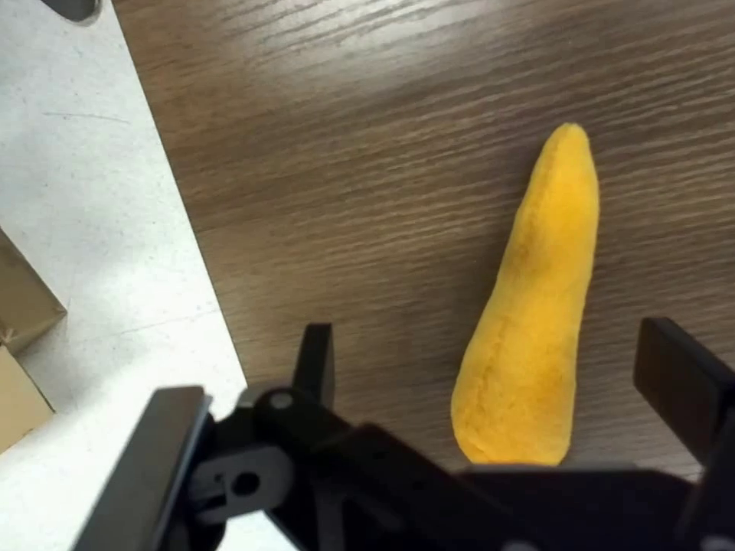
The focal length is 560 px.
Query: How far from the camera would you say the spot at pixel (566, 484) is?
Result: Looks like 91 millimeters.
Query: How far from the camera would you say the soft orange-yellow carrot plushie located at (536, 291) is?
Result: Looks like 168 millimeters.
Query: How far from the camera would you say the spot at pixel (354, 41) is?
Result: Looks like 191 millimeters.
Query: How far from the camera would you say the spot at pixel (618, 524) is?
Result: Looks like 82 millimeters.
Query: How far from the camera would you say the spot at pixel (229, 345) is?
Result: Looks like 1028 millimeters.
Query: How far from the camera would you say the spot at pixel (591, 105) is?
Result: Looks like 181 millimeters.
